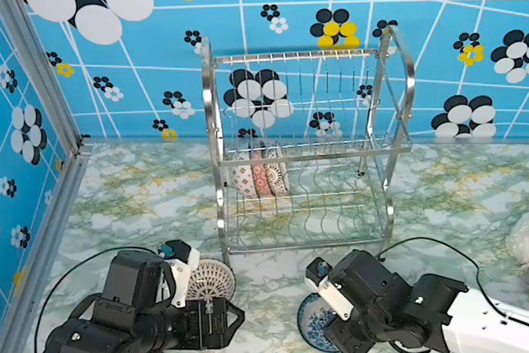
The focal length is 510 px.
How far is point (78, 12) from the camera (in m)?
1.01
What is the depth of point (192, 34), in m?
1.05
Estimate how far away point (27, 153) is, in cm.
109.5
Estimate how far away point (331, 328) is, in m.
0.72
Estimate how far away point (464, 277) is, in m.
0.99
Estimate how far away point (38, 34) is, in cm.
104.1
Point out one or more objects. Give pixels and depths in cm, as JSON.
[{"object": "black leaf patterned bowl", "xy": [263, 188], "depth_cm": 100.2}, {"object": "green patterned white bowl", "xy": [242, 174], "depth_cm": 98.8}]
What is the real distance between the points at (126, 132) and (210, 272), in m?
0.48
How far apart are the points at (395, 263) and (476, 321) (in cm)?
47.0
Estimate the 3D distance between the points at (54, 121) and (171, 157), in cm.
28.7
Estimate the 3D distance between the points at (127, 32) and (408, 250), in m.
0.73
